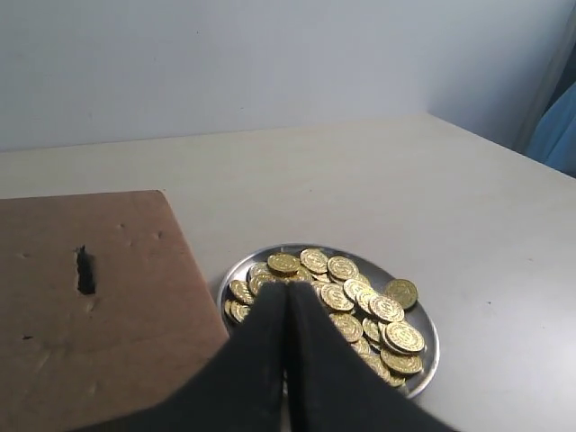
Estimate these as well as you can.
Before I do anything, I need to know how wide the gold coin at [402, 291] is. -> 0.034 m.
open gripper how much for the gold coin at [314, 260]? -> 0.031 m.
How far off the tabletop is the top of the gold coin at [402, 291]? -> 0.019 m.
